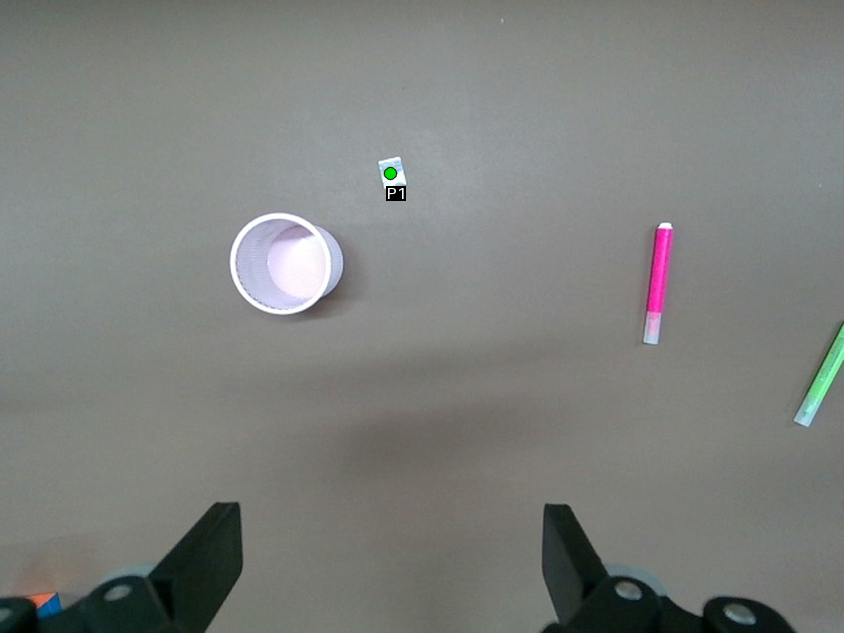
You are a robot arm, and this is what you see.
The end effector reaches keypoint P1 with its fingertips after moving 3 centimetres left, 18 centimetres up and 39 centimetres forward.
